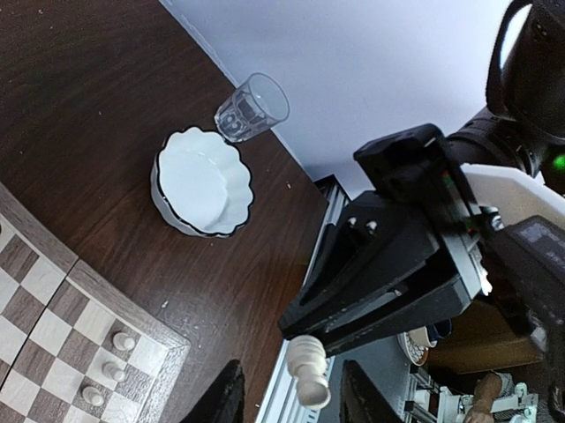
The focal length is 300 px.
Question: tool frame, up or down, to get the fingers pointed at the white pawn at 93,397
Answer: Down.

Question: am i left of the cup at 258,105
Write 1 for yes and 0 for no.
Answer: 0

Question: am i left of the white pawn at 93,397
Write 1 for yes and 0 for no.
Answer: 0

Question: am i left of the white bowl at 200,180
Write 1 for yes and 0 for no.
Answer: 0

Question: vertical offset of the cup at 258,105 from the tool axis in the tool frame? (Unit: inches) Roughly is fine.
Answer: Up by 3 in.

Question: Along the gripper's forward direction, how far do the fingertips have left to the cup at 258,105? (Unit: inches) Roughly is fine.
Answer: 14 in.

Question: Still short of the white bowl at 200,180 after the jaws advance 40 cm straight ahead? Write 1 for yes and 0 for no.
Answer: 0

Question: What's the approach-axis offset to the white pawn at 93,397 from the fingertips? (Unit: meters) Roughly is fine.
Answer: 0.04 m.

